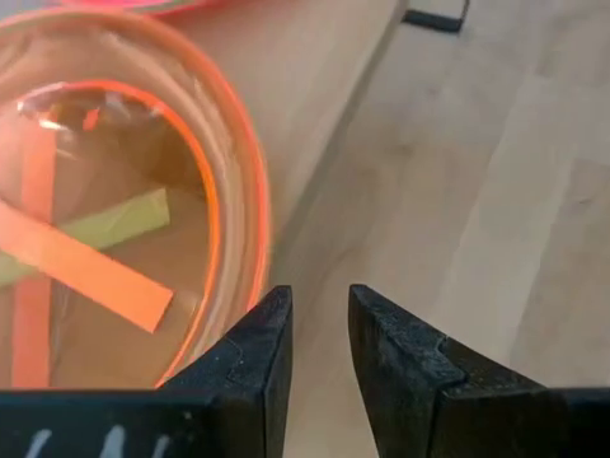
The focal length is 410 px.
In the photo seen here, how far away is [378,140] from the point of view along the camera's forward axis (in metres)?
0.275

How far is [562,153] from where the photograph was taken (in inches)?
9.88

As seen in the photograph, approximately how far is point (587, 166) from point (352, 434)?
206mm

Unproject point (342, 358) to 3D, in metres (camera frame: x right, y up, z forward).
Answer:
(0.022, -0.075, 0.240)

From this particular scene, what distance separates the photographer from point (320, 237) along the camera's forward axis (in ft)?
0.863

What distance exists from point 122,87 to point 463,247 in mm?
199

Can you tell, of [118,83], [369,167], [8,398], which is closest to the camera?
[8,398]

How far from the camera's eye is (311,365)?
242mm

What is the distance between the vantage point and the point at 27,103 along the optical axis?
0.141 meters

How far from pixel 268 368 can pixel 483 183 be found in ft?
0.750

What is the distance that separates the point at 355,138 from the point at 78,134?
0.599ft

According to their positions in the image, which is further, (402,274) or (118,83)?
(402,274)

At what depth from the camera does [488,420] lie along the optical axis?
46 mm

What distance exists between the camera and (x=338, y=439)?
229 millimetres

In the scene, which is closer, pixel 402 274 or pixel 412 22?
pixel 402 274

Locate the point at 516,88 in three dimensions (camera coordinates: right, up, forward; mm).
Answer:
(135, 90, 268)

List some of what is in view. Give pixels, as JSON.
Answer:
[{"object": "orange plate", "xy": [46, 242]}]

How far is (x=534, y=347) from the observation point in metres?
0.224
